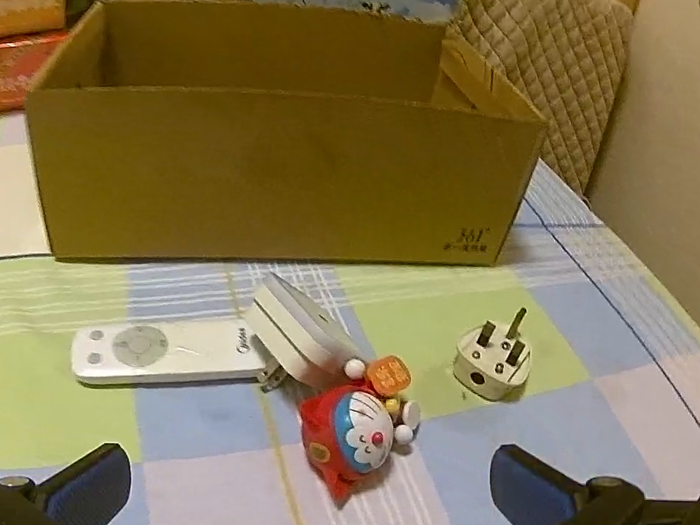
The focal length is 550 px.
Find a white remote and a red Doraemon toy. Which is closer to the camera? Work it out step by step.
White remote: pixel (182, 351), depth ~ 30.2 cm
Red Doraemon toy: pixel (351, 425), depth ~ 24.5 cm
Depths: 24.5 < 30.2
Closer: red Doraemon toy
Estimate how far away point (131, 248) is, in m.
0.360
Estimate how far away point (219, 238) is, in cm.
36.5
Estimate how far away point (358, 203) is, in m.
0.358
